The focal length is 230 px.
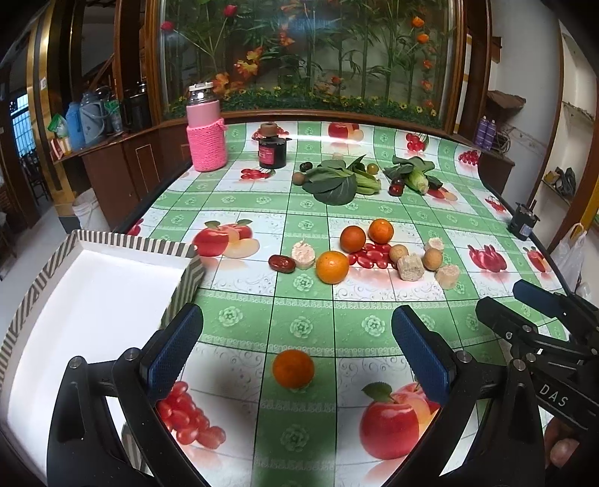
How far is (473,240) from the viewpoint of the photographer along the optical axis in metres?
0.304

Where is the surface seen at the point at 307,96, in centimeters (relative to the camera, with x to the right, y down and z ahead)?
(6.2, -82.4, 109.9)

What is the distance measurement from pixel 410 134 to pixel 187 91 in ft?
4.031

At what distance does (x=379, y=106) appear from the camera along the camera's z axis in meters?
1.115

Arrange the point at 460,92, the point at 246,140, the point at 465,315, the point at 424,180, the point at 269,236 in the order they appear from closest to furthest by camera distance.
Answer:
the point at 465,315, the point at 269,236, the point at 424,180, the point at 246,140, the point at 460,92

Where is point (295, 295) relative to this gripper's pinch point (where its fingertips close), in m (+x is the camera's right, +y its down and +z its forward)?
(-0.001, 0.015, 0.097)

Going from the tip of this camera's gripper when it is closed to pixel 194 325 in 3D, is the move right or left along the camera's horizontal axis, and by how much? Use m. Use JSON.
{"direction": "left", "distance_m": 0.050}

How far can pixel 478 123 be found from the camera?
1.012 meters

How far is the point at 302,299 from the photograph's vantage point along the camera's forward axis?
0.733 feet

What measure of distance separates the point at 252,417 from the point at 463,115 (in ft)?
6.197

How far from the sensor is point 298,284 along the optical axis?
0.776 ft

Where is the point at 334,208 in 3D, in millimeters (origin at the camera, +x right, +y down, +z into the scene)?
(58, -55, 344)

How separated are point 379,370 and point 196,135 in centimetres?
46.9

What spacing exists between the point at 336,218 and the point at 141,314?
0.907 feet

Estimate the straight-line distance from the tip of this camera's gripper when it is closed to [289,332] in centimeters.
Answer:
7.8

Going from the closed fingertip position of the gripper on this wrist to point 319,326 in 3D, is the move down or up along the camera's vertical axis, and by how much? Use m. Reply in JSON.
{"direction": "down", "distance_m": 0.040}

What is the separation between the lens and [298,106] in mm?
1121

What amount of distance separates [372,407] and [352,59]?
1432mm

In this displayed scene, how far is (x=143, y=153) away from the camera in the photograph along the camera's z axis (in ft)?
3.569

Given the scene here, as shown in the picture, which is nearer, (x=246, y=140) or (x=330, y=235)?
(x=330, y=235)

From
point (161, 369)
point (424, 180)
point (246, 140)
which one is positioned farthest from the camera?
point (246, 140)

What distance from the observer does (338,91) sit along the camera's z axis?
1.070 metres

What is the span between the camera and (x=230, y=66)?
0.928 meters

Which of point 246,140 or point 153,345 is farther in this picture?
point 246,140

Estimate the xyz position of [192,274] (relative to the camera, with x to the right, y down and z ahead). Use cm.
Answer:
(-9.9, 2.8, 20.3)

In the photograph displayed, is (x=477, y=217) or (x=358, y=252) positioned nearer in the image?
(x=358, y=252)

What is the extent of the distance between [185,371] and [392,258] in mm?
245
